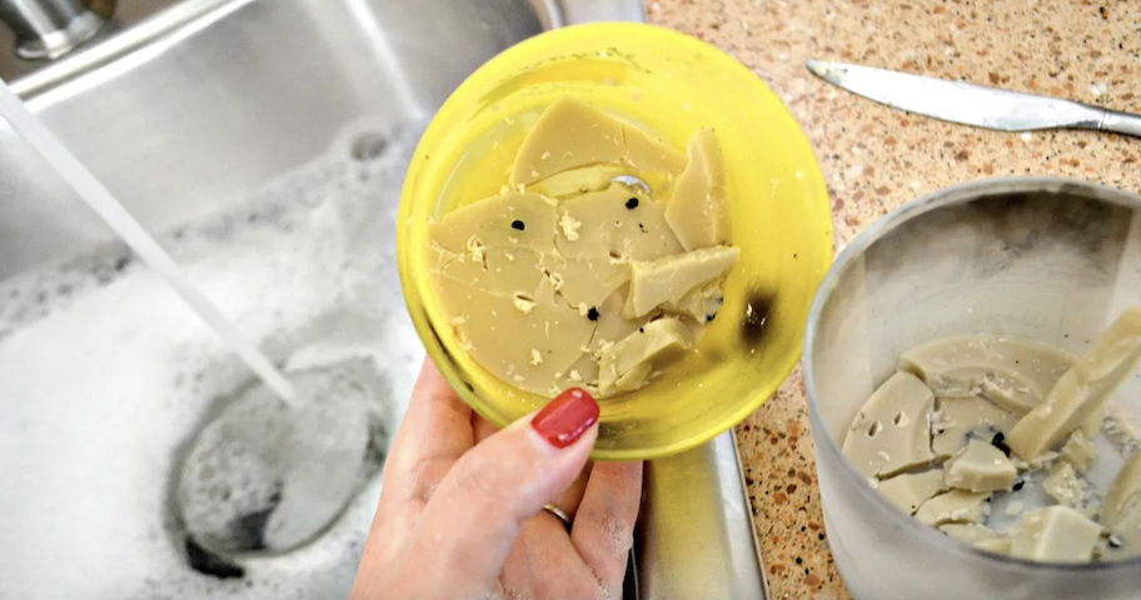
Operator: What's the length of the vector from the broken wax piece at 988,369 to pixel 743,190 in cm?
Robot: 10.5 cm
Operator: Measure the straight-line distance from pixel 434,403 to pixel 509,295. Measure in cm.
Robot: 6.9 cm
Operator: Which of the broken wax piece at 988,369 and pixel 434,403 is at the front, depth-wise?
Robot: the broken wax piece at 988,369
